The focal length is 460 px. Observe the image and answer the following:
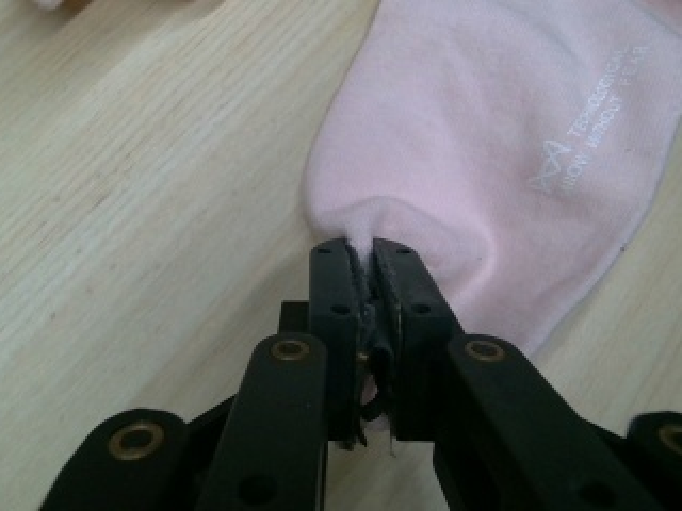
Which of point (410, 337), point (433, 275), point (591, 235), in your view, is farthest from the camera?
point (591, 235)

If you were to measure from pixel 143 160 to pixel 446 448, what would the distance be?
9.6 cm

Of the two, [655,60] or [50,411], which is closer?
[50,411]

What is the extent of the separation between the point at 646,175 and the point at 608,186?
1.3 cm

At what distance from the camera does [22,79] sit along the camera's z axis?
11.6cm

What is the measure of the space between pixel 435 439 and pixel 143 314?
0.07m

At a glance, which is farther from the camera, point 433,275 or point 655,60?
point 655,60

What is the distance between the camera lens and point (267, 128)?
121mm

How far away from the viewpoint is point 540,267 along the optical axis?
121 mm

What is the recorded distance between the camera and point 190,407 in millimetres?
105

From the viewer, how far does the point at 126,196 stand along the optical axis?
4.44 inches

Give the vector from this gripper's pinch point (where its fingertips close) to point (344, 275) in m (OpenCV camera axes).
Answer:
(-0.004, -0.004, -0.030)

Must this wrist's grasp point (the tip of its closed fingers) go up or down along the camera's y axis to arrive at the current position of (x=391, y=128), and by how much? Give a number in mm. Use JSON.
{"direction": "up", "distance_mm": 37}

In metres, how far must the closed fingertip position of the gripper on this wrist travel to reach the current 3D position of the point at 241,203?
0.04

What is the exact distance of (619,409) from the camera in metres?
0.12

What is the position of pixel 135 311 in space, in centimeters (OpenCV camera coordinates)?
(-4.9, 1.3, 10.7)

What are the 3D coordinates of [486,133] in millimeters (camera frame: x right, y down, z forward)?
(36, -30, 115)

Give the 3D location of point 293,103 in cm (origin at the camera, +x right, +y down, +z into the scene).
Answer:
(-1.3, -4.1, 12.3)

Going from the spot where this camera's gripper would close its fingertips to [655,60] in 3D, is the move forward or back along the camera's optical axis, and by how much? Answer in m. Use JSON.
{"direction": "forward", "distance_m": 0.025}

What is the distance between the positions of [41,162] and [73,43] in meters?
0.03

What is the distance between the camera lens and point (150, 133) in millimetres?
117

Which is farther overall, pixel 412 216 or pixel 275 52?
pixel 275 52

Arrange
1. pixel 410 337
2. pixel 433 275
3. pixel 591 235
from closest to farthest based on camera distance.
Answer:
pixel 410 337 < pixel 433 275 < pixel 591 235

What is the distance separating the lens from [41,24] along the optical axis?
119 millimetres

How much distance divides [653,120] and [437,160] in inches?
2.82

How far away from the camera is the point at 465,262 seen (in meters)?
0.10
